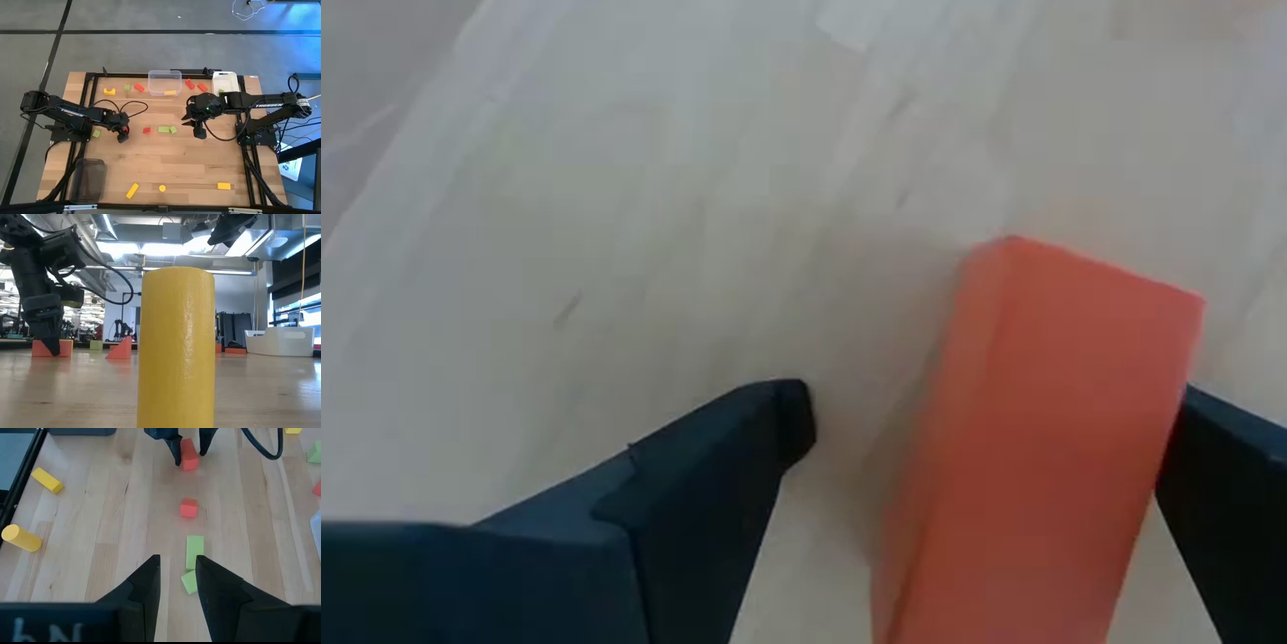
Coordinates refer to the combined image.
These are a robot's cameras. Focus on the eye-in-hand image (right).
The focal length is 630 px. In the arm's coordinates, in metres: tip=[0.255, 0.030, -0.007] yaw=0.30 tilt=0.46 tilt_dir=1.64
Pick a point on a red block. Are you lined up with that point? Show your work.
Red block: at (1048, 434)
Where the gripper would land: (955, 411)
Gap right in the picture ≈ 0.009 m
Gap up in the picture ≈ -0.002 m
Picture right, in the arm's axes = (cos(yaw), sin(yaw)) = (cos(0.30), sin(0.30)) = (0.955, 0.296)
Picture up, in the arm's axes = (-sin(yaw), cos(yaw)) = (-0.296, 0.955)
Move = gap right · picture right + gap up · picture up = 0.009 · (0.955, 0.296) + (-0.002) · (-0.296, 0.955) = (0.009, 0.001) m
Goal = tip + move = (0.255, 0.030) + (0.009, 0.001) = (0.264, 0.031) m
Distance to move = √(0.009² + 0.001²) = 0.009 m
Lined up (within 0.02 m)? 0.009 < 0.02, so yes
